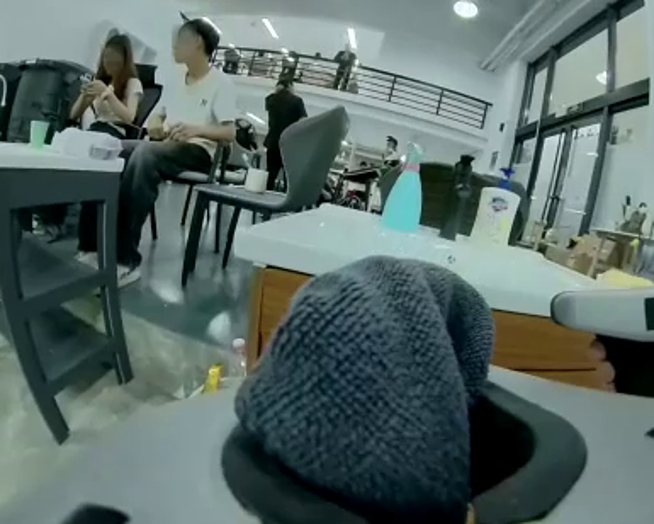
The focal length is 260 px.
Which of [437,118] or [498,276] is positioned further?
[437,118]

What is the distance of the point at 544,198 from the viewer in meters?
3.081

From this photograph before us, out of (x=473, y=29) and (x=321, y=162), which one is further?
(x=473, y=29)

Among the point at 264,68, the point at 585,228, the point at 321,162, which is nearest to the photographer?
the point at 321,162

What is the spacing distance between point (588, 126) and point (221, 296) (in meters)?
4.630

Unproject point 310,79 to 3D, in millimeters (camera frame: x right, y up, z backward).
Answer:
(-582, 4042, -5041)

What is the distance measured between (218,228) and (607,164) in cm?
418.1

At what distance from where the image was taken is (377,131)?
5.137 meters

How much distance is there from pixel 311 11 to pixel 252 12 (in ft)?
4.363

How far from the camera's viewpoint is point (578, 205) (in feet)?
7.636

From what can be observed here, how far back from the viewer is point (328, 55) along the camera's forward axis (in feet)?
15.861

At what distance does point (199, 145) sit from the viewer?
46.60 inches

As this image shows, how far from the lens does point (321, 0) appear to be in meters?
3.851

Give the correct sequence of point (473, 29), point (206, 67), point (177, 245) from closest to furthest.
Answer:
1. point (206, 67)
2. point (177, 245)
3. point (473, 29)

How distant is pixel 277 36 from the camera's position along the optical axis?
477.4 centimetres

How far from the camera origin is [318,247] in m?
0.242

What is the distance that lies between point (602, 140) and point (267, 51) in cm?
673.1

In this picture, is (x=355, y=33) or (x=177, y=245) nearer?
(x=177, y=245)

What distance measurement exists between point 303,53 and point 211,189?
19.821 feet

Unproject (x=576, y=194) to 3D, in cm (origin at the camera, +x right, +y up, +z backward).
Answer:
(338.7, 87.6, -236.9)

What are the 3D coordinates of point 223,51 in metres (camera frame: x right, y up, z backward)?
(-2.741, 4.731, -4.959)

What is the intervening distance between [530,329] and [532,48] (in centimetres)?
603.6

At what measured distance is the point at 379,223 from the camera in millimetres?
517
